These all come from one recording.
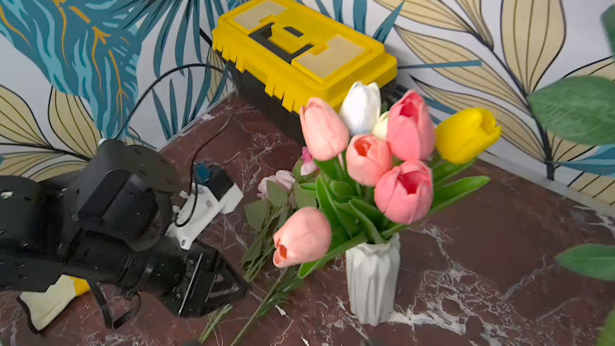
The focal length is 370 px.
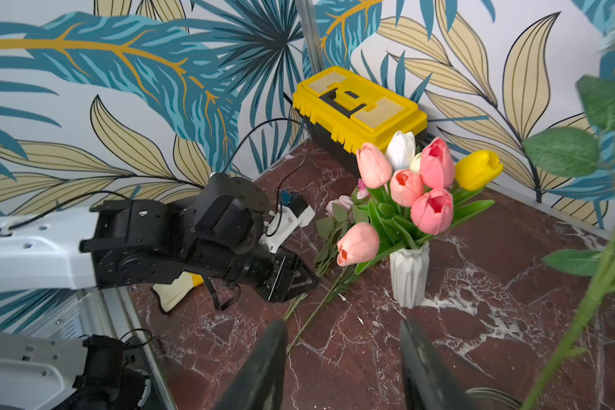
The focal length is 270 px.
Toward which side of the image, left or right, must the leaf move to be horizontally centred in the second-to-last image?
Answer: left
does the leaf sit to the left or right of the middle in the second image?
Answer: right
